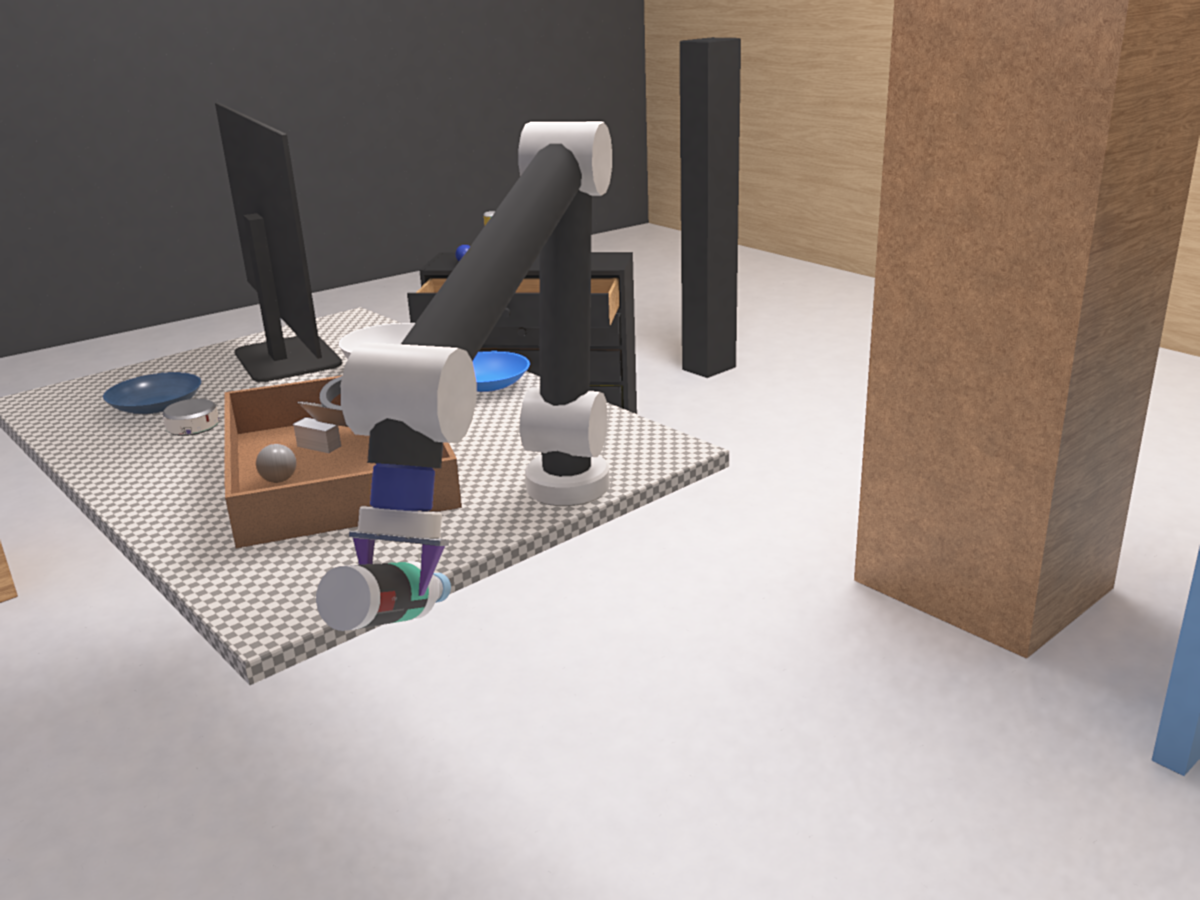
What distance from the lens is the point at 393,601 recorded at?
3.113 feet

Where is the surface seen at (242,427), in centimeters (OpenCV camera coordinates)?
(-58.1, -3.7, 171.6)

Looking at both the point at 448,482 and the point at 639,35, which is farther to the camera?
the point at 639,35

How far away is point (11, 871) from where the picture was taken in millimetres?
1830

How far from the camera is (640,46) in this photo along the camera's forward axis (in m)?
5.828

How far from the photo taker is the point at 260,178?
1864 millimetres

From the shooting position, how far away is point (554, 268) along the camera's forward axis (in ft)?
4.507

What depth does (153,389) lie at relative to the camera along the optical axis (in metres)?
1.901

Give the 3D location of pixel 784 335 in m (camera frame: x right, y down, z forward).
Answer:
(0.748, -0.464, 4.281)

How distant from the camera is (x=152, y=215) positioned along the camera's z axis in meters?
4.596

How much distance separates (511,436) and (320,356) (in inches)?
14.74

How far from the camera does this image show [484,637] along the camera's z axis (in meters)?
2.418

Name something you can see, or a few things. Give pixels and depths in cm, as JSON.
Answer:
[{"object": "bowl", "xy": [152, 392], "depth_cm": 189.7}]

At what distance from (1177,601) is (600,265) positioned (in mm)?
1741

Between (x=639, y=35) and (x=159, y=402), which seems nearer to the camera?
(x=159, y=402)

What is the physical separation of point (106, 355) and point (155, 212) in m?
0.684

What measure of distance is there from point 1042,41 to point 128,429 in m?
1.703

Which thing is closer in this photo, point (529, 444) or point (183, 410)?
point (529, 444)
